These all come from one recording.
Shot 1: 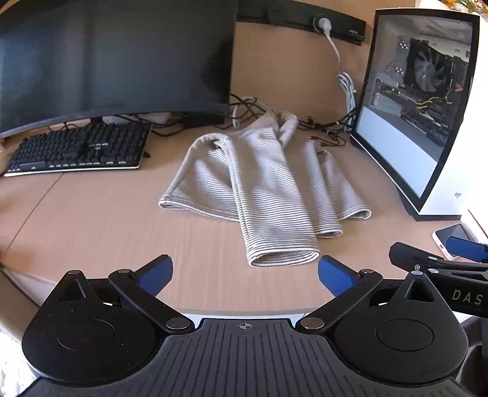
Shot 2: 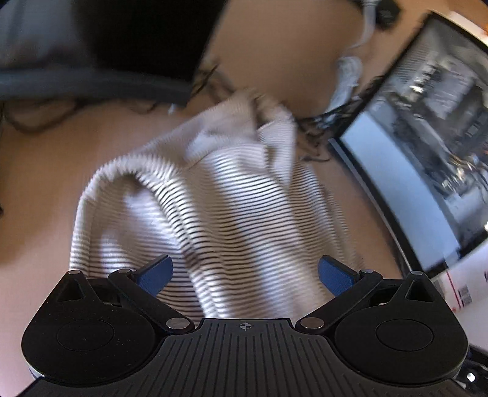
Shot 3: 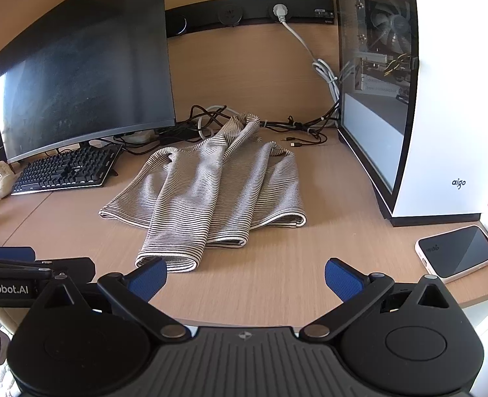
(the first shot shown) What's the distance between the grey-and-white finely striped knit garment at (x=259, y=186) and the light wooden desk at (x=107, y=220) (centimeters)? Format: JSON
{"answer_cm": 24.0}
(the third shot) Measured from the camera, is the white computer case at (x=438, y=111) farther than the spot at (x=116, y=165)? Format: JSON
{"answer": false}
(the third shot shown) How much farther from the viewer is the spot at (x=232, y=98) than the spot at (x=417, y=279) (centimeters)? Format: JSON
{"answer_cm": 39.5}
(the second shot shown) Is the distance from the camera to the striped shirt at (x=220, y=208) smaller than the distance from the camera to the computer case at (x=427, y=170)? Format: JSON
{"answer": true}
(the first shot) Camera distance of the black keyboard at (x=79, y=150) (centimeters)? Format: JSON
{"answer_cm": 38.8}
